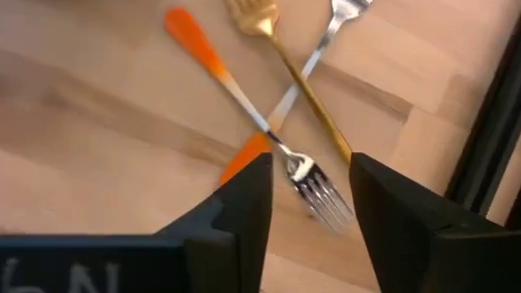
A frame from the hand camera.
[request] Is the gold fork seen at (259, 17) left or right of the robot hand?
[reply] Left, as far as I can tell.
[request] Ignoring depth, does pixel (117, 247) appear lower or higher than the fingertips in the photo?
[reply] In the photo, pixel (117, 247) appears lower than the fingertips.
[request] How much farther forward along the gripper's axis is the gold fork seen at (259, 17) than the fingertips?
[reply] Estimated 12.2 centimetres.
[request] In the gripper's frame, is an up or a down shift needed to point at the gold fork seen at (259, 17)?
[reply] The gripper should go up.
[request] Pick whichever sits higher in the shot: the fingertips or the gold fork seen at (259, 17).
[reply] In the shot, the gold fork seen at (259, 17) appears higher than the fingertips.
